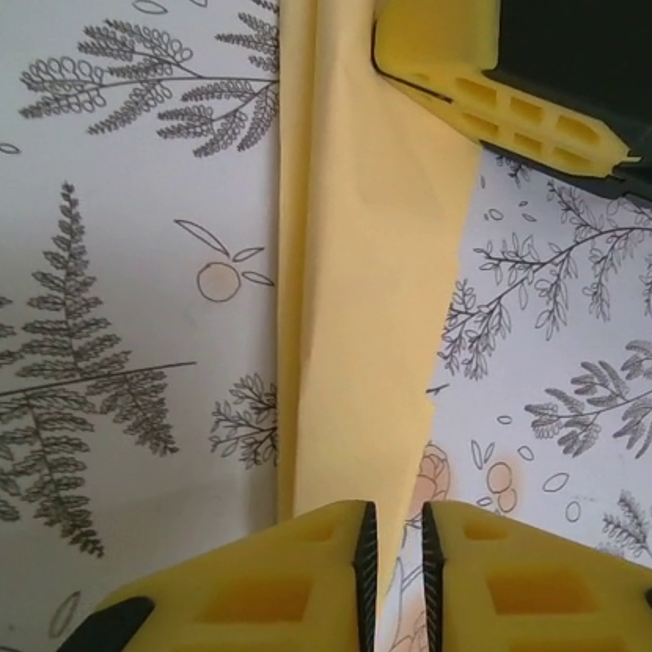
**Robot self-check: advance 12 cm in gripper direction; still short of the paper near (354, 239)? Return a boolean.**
False

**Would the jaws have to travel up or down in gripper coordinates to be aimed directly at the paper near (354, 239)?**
Up

